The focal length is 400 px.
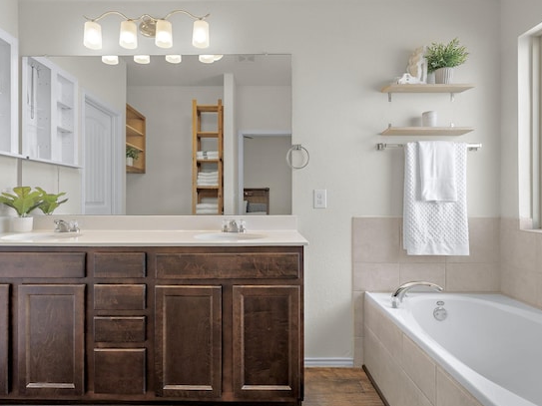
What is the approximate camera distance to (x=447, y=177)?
240 cm

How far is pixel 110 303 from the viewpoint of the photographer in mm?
1858

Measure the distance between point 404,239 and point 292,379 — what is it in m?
1.08

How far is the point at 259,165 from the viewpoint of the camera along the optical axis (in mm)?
2497

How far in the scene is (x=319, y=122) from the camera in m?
2.51

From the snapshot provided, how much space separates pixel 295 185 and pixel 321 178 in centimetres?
17

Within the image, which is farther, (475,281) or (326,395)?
(475,281)

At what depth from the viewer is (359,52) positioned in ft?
8.23

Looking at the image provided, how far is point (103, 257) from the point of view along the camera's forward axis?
187cm

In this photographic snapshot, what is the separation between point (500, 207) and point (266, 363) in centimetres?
175

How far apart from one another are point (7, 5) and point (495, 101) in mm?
3042

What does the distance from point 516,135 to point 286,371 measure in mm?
1877

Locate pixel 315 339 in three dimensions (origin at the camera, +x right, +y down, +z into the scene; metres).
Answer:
(0.28, 0.86, 2.52)

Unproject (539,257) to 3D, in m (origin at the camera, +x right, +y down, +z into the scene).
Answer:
(1.44, 0.29, 2.20)

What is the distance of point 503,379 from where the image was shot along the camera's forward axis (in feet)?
6.47

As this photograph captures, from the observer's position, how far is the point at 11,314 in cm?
185

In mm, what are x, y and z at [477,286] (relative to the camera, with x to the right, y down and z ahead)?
(1288, 524, 2542)

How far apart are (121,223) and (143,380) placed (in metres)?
1.01

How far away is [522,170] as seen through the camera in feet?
7.78
